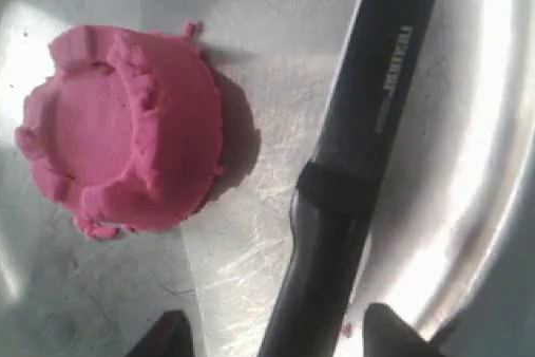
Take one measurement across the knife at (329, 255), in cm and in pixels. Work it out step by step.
Physical size ≈ 1.5 cm
Opposite edges: (294, 246), (357, 263)
Size in the image = √((357 − 294)² + (263 − 246)²) = 65 px
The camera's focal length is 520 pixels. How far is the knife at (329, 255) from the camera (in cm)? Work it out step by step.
Distance = focal length × physical size / size in the image = 520 × 1.5 / 65 = 12.0 cm
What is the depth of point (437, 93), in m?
0.143
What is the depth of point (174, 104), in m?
0.158
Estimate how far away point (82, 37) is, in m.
0.164
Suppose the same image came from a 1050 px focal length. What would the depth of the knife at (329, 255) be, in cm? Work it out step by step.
Distance = focal length × physical size / size in the image = 1050 × 1.5 / 65 = 24.2 cm
